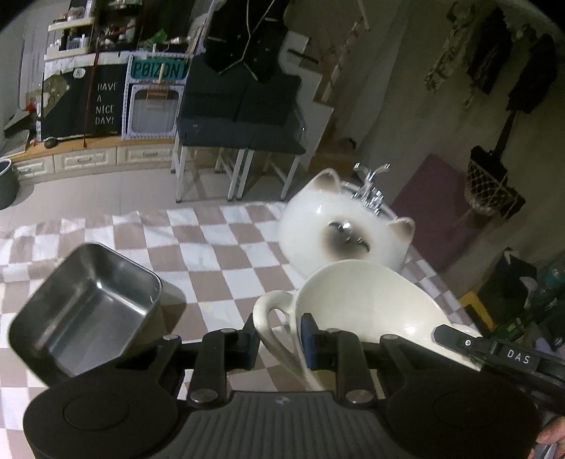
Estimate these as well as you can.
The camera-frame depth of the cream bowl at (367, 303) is 0.199 m.
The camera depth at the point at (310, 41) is 1.352 m.
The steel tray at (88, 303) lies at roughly 0.201 m from the camera.
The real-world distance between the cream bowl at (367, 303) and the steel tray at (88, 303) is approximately 0.255 m.
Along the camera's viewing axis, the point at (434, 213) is 1.860 m out.
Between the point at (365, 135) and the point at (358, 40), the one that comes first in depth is the point at (358, 40).
